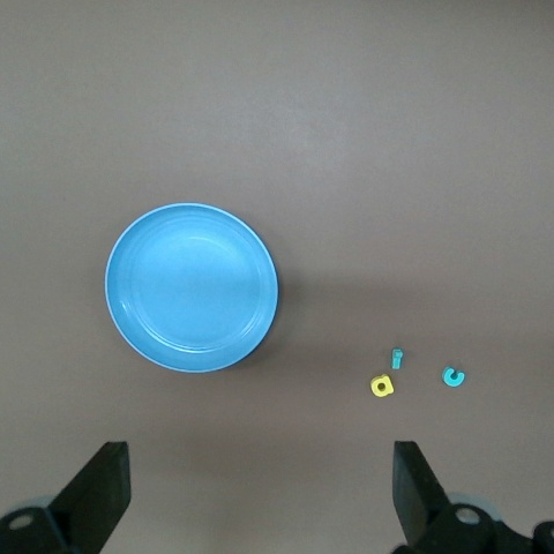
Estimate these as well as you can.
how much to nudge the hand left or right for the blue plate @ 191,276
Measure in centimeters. Left 10.9 centimeters.
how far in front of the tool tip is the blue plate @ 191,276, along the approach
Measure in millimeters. 370 millimeters.
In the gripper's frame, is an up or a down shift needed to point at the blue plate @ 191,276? Up.
